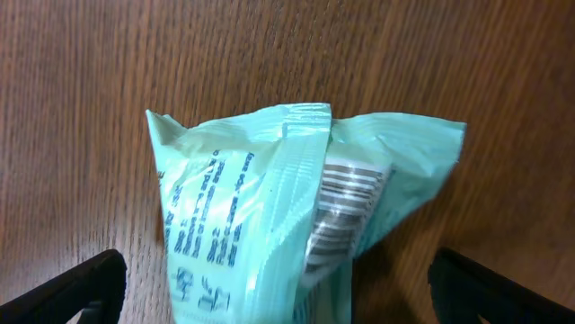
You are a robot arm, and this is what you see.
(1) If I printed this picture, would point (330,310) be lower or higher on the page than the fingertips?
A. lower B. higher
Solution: A
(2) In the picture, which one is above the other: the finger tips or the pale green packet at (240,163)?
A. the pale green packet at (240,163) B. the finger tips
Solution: A
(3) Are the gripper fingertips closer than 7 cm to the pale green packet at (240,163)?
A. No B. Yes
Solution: B
